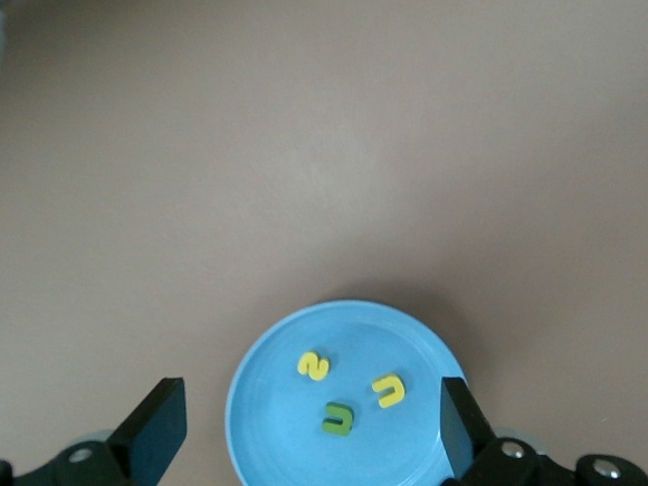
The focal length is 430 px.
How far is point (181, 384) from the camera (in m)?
0.149
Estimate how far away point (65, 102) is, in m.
0.368
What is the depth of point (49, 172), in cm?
36.9
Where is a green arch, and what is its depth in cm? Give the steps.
Position in the image: (339, 418)
Edges: (335, 435), (341, 405)
Size in pixels = sqrt((341 - 335)^2 + (435 - 405)^2) = 31 px
Real size ≈ 2.5 cm
Distance = focal length * real size / size in pixels = 430 * 2.5 / 31 = 34.7 cm
